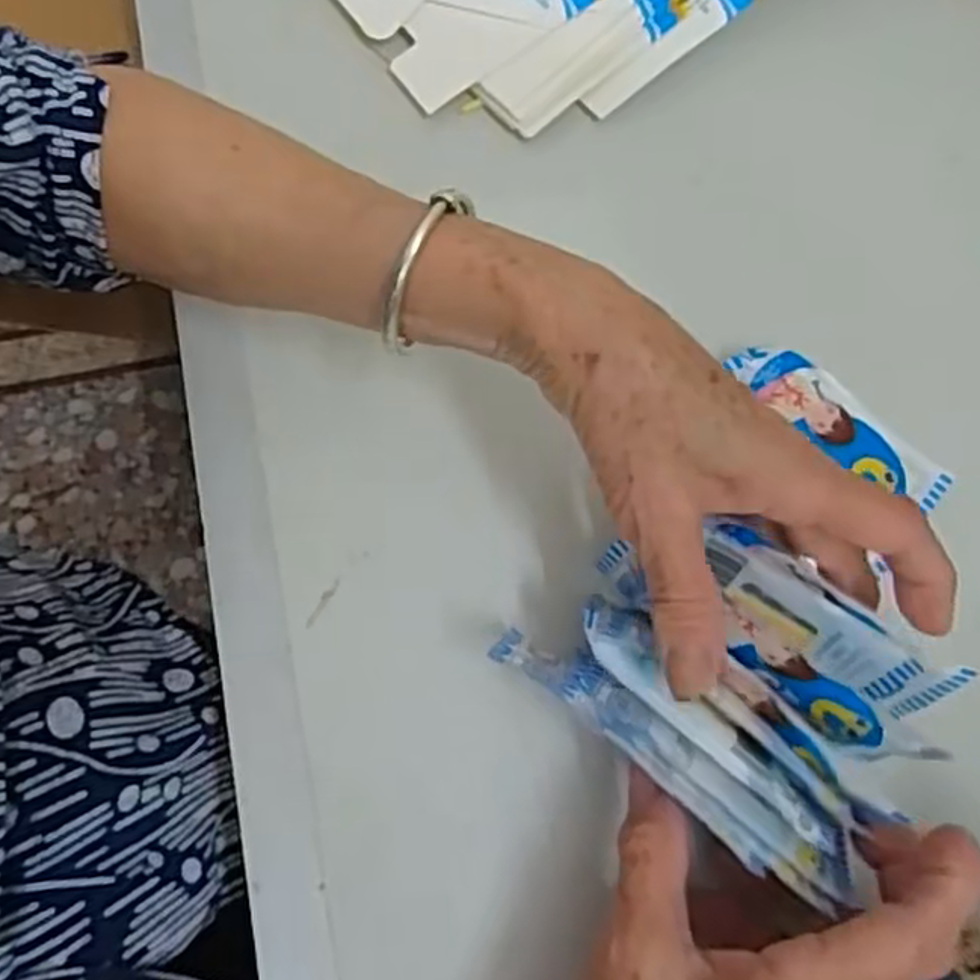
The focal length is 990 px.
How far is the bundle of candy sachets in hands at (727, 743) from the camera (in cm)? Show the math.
Edge pixels: (507, 630), (846, 917)
Real span ≈ 15.1 cm
Span in the image = √((846 - 507)² + (917 - 630)²) = 444 px
Distance from the camera = focal length · real span / span in the image = 990 · 15.1 / 444 = 33.7 cm
